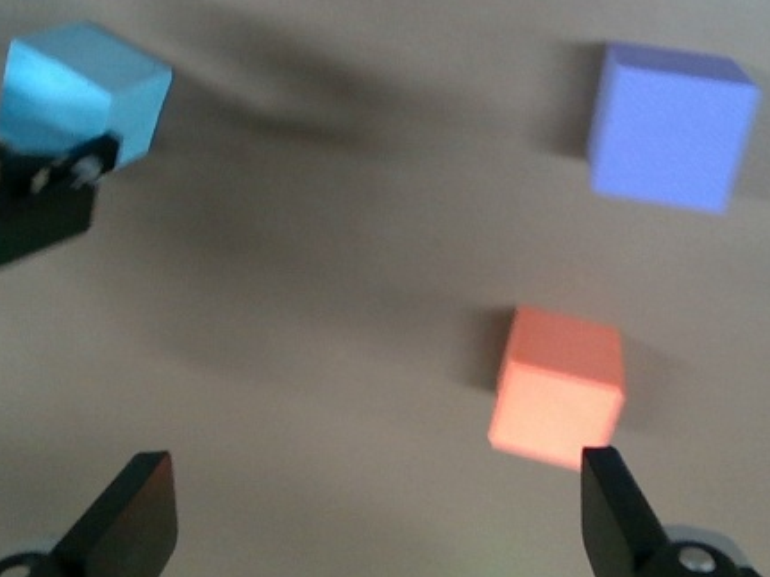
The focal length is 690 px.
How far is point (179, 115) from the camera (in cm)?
42.7
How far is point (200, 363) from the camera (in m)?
0.510
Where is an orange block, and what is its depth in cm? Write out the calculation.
Pixel: (560, 399)
Endpoints: (543, 461), (578, 321)
Apparent size = sqrt((578 - 543)^2 + (461 - 321)^2) = 144 px
True size: about 8.5 cm
Distance = focal length * true size / apparent size = 690 * 8.5 / 144 = 40.7 cm
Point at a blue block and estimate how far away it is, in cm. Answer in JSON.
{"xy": [676, 109], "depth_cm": 30.6}
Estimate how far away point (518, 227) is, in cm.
41.3
